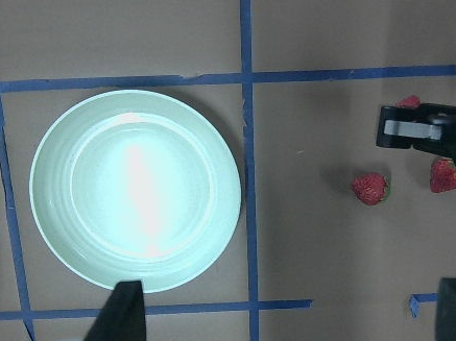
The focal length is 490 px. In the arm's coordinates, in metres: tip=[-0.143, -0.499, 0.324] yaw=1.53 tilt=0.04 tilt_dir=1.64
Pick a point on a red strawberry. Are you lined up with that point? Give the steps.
Red strawberry: pixel (369, 188)
Going straight down, the gripper lands at: (259, 147)
Gap right in the image ≈ 0.102 m
Gap up in the image ≈ -0.037 m
Image right, in the arm's axes = (cos(yaw), sin(yaw)) = (cos(1.53), sin(1.53)) = (0.041, 0.999)
Image up, in the arm's axes = (-sin(yaw), cos(yaw)) = (-0.999, 0.041)
Move = gap right · image right + gap up · image up = 0.102 · (0.041, 0.999) + (-0.037) · (-0.999, 0.041) = (0.041, 0.100) m
Goal = tip + move = (-0.143, -0.499) + (0.041, 0.100) = (-0.102, -0.399) m
Length of the move = √(0.041² + 0.100²) = 0.108 m
Lined up (within 0.02 m)? 0.108 ≥ 0.02, so no
